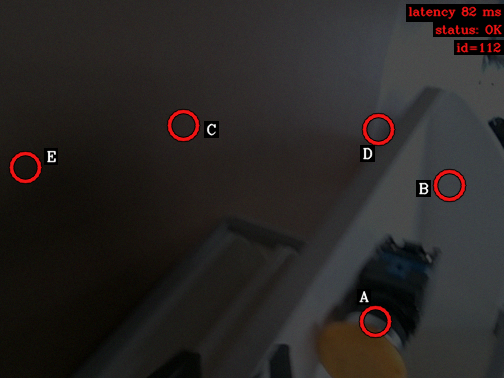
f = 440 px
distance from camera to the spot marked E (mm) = 283
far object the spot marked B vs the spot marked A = spot marked B
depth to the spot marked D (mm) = 796
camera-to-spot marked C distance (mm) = 388
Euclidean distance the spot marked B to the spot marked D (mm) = 528
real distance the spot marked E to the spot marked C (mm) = 141
